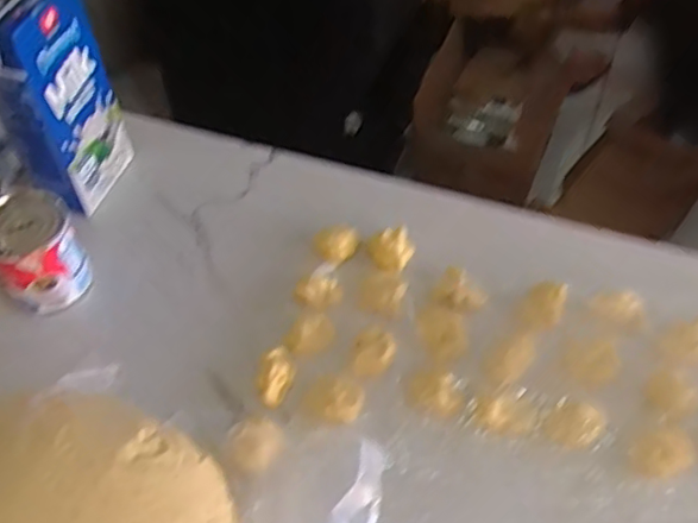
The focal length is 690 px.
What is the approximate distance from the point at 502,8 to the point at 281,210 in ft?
5.324

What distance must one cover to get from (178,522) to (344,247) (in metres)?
0.284

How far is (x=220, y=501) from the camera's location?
44.8 cm

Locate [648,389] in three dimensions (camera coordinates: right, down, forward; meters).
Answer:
(0.219, 0.096, 0.526)

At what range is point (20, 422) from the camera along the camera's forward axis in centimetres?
46.3

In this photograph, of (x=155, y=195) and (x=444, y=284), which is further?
(x=155, y=195)

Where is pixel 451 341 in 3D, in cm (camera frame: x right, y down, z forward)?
(8.0, 6.5, 55.5)

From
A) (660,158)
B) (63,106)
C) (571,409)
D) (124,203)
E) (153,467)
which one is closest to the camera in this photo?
(153,467)

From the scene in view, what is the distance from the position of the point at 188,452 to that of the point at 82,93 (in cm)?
33.1

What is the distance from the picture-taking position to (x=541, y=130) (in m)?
1.727

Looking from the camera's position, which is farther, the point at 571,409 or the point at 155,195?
the point at 155,195

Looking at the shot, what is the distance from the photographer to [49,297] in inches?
22.12

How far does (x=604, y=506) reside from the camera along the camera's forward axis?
476mm

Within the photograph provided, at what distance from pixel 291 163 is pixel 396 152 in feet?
3.828

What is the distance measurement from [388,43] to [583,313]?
1.183m

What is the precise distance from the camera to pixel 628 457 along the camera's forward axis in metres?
0.493

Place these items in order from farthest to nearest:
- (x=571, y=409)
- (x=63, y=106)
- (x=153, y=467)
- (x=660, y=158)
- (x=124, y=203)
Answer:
(x=660, y=158) > (x=124, y=203) > (x=63, y=106) > (x=571, y=409) > (x=153, y=467)

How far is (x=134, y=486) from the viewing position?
430 millimetres

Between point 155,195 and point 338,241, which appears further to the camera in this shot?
point 155,195

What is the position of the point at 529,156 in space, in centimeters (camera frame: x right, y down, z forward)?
(42.8, -24.7, 173.9)

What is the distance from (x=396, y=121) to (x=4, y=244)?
141.4 centimetres

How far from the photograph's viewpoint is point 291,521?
0.447 m

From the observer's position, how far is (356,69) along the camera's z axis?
1626 mm
